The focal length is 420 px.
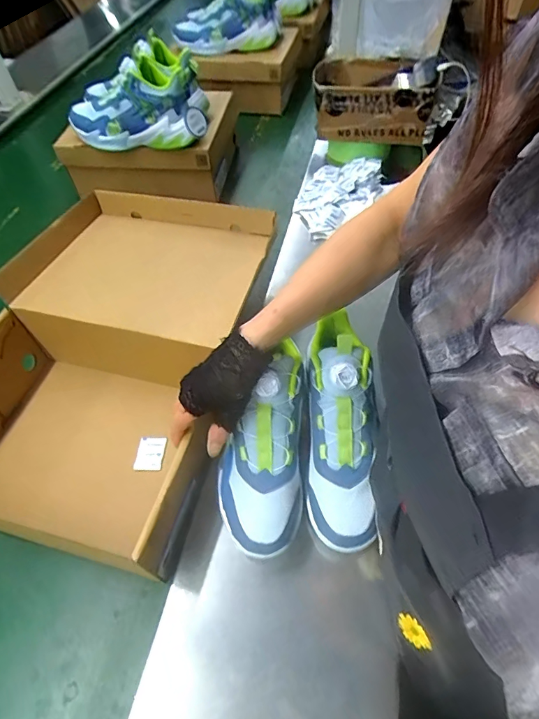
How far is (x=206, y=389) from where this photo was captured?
0.400m

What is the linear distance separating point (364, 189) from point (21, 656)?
863mm

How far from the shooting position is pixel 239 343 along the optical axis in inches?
15.70

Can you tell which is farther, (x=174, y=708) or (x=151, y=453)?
(x=151, y=453)

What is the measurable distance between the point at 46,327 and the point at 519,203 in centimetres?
59.7

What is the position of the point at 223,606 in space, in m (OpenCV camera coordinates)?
(-0.047, 0.256, 0.431)

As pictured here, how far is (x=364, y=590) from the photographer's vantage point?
16.84 inches

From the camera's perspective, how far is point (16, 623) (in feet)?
1.474

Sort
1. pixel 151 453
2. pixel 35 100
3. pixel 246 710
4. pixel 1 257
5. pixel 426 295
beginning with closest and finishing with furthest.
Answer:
pixel 426 295 → pixel 246 710 → pixel 151 453 → pixel 1 257 → pixel 35 100

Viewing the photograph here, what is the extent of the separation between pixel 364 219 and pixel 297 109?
98.7 centimetres

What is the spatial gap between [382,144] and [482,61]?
0.723m

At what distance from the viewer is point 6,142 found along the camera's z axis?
1.171 metres

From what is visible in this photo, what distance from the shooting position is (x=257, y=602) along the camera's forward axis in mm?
434

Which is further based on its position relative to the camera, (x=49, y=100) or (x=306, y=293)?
(x=49, y=100)

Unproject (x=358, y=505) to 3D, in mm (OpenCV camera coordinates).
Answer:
(91, 149, 425)

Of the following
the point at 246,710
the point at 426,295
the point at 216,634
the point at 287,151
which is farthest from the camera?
the point at 287,151

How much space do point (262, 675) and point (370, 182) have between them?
796 millimetres

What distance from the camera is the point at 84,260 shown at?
653 millimetres

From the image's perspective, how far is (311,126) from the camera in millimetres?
1095

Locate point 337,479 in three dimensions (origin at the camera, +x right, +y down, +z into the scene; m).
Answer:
(0.071, 0.125, 0.435)

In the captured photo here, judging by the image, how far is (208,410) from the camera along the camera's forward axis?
40.6 cm

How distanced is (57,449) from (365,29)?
3.196 feet

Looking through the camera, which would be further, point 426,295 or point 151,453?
point 151,453
